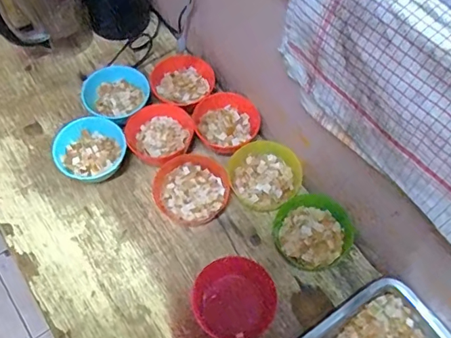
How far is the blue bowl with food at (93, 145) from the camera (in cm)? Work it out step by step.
Edges: (51, 149), (126, 149)
Actual size ≈ 12.4 cm
Size in pixels = 126 - 51 = 75 px
Focal length ≈ 460 px
Depth = focal length · actual size / size in pixels = 460 · 12.4 / 75 = 76.1 cm
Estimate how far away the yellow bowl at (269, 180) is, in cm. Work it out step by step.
Edges: (226, 170), (302, 170)
Actual size ≈ 12.5 cm
Size in pixels = 302 - 226 = 76 px
Depth = focal length · actual size / size in pixels = 460 · 12.5 / 76 = 75.7 cm
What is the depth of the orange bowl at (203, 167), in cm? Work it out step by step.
Edges: (152, 189), (230, 189)
Actual size ≈ 12.6 cm
Size in pixels = 230 - 152 = 78 px
Depth = focal length · actual size / size in pixels = 460 · 12.6 / 78 = 74.3 cm
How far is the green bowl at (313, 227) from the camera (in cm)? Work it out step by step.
Edges: (272, 232), (354, 232)
Actual size ≈ 12.8 cm
Size in pixels = 354 - 272 = 82 px
Depth = focal length · actual size / size in pixels = 460 · 12.8 / 82 = 71.8 cm
